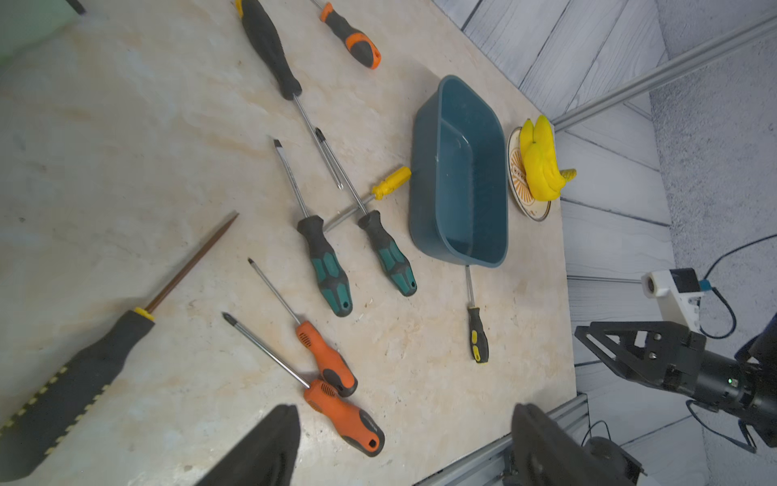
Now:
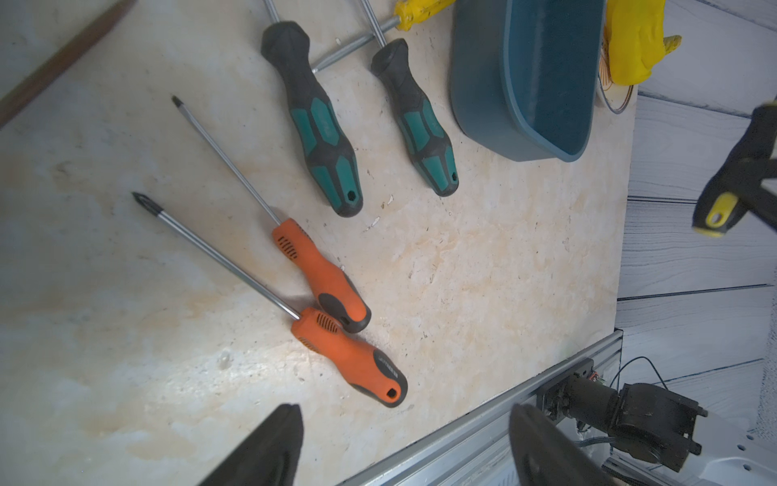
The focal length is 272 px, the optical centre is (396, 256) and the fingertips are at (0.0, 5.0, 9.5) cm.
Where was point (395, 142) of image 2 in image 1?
[373, 264]
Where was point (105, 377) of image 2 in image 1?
[191, 429]
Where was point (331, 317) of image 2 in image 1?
[330, 386]
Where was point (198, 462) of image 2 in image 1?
out of view
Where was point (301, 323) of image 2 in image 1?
[310, 391]
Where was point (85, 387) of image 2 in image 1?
[180, 435]
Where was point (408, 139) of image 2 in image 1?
[382, 263]
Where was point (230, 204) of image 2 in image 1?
[272, 314]
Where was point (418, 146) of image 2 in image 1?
[388, 267]
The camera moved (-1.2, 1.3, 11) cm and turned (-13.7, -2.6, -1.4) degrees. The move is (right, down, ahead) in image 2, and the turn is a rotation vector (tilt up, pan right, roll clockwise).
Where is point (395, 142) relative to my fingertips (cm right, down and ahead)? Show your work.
Same point in image 1: (373, 264)
Lens distortion: small, but non-square pixels can throw off triangulation
Depth by eye ≈ 21.6 cm
Right of the camera ≈ -0.1 cm
Down from the camera ≈ -8.4 cm
From the fingertips = (right, down, depth) - fingertips = (-0.1, -8.4, 21.6) - (0.0, 5.0, 9.5) = (-0.1, -13.4, 12.1) cm
Would closing now pinch that exact spot? no
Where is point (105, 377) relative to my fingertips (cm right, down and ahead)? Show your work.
Same point in image 1: (191, 429)
Lens distortion: small
Without the rotation = (191, 429) rotated by (13.7, 2.6, 1.4) degrees = (227, 341)
Shift in x = 227 - 105 = 122 px
Pixels from centre = 227 - 396 = -169 px
Depth = (focal length · move right - pixels from centre · move ahead) / shift = (272 · (-1.2) - (-169) · 11) / 122 = (-326.4 - (-1859)) / 122 = 1532.6 / 122 = 12.6 cm
Right of the camera ≈ -13.6 cm
Down from the camera ≈ 5.2 cm
From the fingertips = (right, down, depth) - fingertips = (-13.6, 5.2, 12.6) - (0.0, 5.0, 9.5) = (-13.6, 0.2, 3.1) cm
Would closing now pinch that exact spot? no
